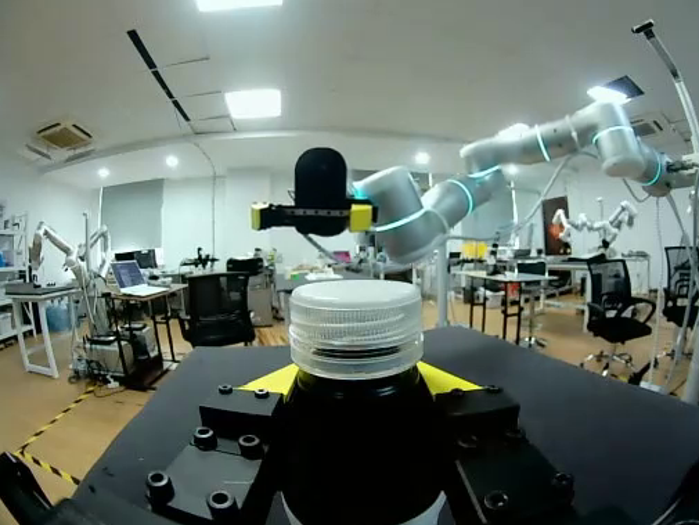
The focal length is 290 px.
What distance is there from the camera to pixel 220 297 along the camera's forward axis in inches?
70.70

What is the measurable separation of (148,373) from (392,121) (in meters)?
3.381

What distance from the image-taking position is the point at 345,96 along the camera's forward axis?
7.847 ft

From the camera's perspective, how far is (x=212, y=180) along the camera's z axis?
3883mm

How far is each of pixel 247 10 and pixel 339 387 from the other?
1.963 m

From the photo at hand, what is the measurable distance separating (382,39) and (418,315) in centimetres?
215.7

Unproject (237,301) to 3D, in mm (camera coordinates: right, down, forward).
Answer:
(-767, 270, 1900)

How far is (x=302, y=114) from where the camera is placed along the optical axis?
8.782 feet

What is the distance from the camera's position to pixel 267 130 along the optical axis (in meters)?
2.920

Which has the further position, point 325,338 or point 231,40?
point 231,40

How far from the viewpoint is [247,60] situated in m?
1.692

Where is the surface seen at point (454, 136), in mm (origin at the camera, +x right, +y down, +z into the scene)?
(1333, -1590, 3308)

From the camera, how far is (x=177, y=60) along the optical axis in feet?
4.830

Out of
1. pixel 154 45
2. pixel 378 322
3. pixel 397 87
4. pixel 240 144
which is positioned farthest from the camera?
pixel 240 144

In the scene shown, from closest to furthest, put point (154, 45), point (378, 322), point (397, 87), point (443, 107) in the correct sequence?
point (378, 322), point (154, 45), point (397, 87), point (443, 107)

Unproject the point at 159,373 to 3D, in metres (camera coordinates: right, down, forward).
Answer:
(-1.503, 0.894, 1.859)

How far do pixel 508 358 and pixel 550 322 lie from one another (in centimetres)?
375.7

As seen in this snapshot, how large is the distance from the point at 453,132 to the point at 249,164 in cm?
271.3

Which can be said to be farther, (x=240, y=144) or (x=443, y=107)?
(x=240, y=144)

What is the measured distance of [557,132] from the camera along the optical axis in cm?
51.4

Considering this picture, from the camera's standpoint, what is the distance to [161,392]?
36.9 centimetres

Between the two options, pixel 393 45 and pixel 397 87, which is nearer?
pixel 393 45

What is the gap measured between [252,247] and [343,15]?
3185 millimetres
